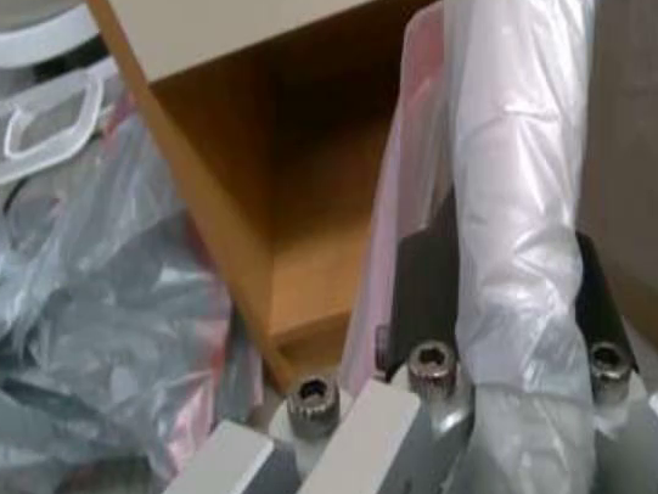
The distance between the lens and the spot at pixel [31, 368] is 51.1 centimeters.
Of the spot at pixel [169, 241] and the spot at pixel [174, 112], the more remote from the camera is the spot at pixel [169, 241].
The scene depth at the spot at pixel [342, 185] is 59.9 centimeters.
Compared with the spot at pixel [179, 91], the spot at pixel [315, 354] is farther from the lens by 10.5 centimeters.
As the crow flies, the spot at pixel [169, 241] to the spot at pixel [342, 185] is 17.2 centimeters.
As the crow flies, the spot at pixel [31, 368] to the spot at pixel [179, 91] is 20.9 centimeters.
The picture puts the spot at pixel [140, 285] at a depth of 50.6 centimeters.
